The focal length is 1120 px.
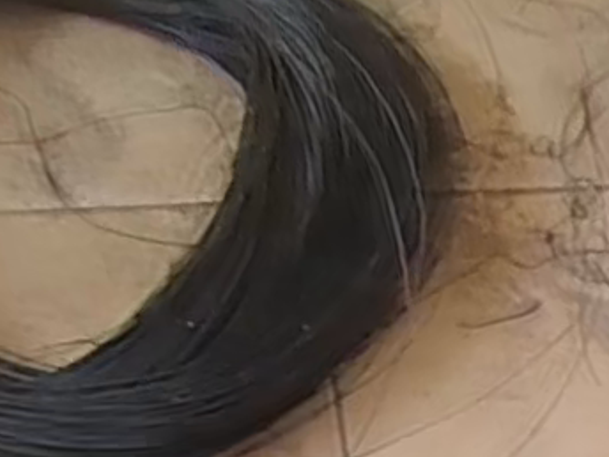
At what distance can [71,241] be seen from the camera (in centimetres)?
48.2

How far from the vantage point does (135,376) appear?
1.369 ft

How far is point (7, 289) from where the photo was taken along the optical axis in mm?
466

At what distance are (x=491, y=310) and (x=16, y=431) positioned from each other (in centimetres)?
21.3

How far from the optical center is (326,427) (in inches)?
17.07

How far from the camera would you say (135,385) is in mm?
415

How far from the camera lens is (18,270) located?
0.473 metres

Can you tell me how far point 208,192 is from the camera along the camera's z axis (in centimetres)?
50.6

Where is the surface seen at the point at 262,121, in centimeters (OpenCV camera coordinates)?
(-1.7, -4.3, 46.5)

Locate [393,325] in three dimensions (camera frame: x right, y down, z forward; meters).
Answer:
(0.038, 0.041, 0.474)

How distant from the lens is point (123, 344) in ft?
1.390

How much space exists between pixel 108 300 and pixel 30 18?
15.0cm

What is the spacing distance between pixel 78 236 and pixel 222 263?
0.075m

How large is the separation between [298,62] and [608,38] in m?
0.198

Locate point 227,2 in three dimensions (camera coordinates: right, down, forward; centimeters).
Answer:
(-3.5, -9.9, 50.7)

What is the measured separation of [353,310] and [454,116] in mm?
132

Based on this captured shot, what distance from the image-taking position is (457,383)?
46.3cm
